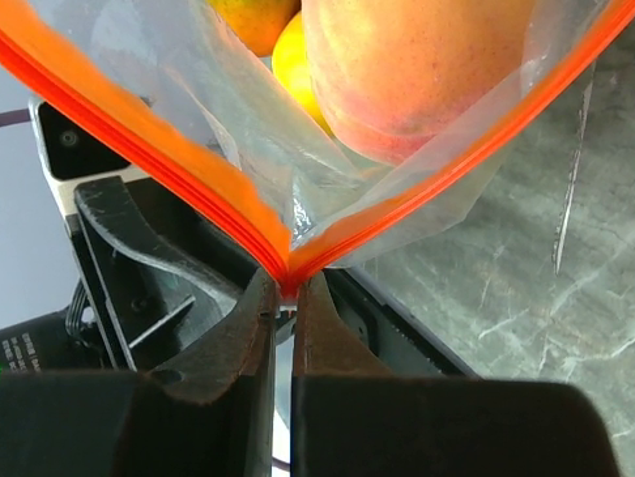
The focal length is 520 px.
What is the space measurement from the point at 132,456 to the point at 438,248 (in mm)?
277

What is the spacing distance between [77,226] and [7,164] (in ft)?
1.40

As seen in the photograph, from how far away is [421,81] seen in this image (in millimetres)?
152

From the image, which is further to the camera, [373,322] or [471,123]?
[373,322]

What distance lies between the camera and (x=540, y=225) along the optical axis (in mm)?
222

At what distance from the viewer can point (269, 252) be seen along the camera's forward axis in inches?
5.10

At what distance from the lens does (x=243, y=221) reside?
12.7 centimetres

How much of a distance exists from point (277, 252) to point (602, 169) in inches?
5.02

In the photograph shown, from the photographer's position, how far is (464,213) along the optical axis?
0.25 metres

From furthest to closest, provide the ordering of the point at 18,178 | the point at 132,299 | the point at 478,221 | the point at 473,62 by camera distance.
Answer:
the point at 18,178 → the point at 478,221 → the point at 132,299 → the point at 473,62

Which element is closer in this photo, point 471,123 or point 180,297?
point 471,123

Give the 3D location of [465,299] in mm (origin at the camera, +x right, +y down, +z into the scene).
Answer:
(84, 35, 294)

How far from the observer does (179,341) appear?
205 millimetres

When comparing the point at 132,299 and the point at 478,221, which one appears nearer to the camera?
the point at 132,299

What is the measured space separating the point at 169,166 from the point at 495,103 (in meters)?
0.09

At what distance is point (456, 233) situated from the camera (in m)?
0.28

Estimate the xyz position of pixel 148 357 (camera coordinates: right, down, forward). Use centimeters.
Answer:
(-6.7, 4.7, 20.4)

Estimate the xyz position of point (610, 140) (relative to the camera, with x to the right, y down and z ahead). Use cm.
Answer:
(10.2, -3.4, 17.7)

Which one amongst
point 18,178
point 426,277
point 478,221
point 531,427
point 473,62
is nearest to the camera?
point 531,427

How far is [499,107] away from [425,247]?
0.562ft

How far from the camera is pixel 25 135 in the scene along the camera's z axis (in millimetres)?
571

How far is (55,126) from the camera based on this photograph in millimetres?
239
